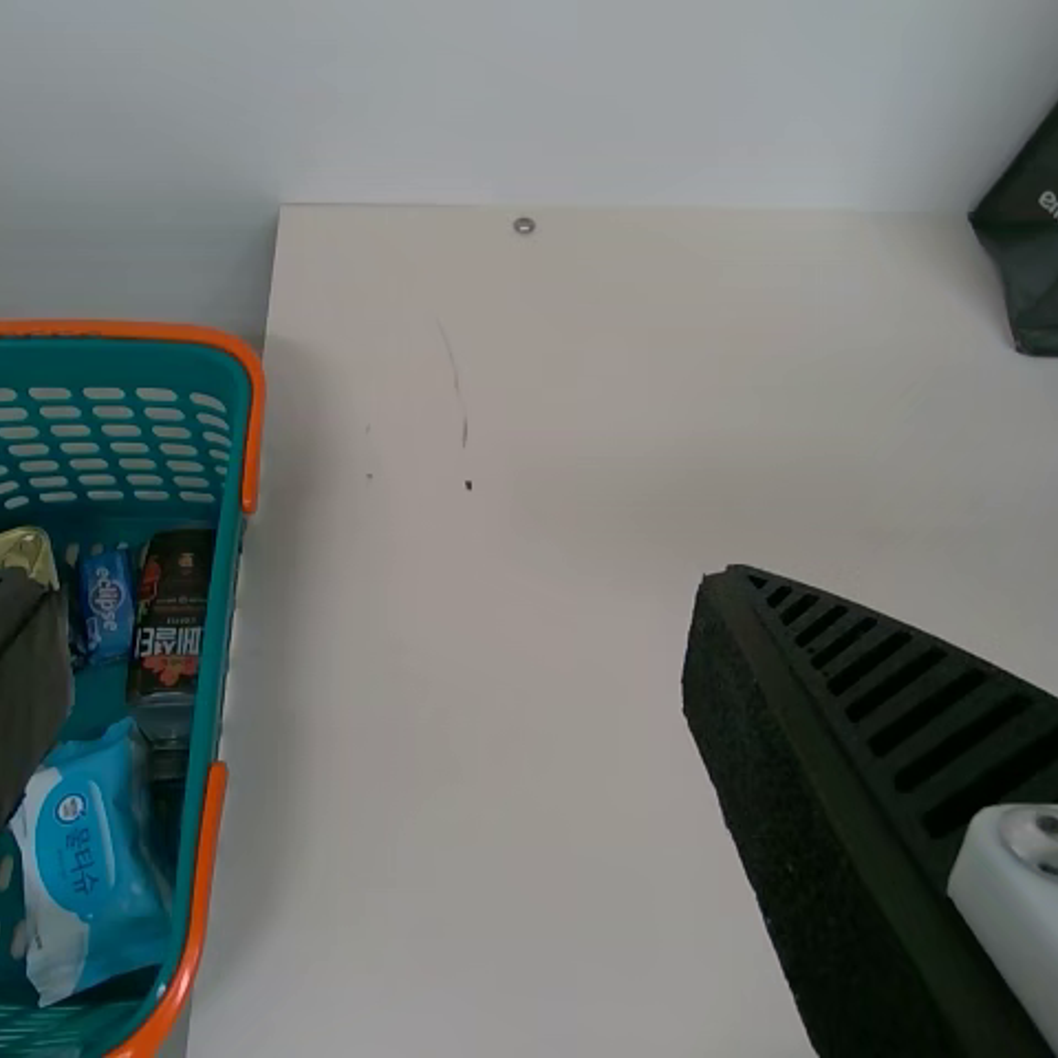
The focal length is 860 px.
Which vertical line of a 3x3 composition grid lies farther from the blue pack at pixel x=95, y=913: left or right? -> right
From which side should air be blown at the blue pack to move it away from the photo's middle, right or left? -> right
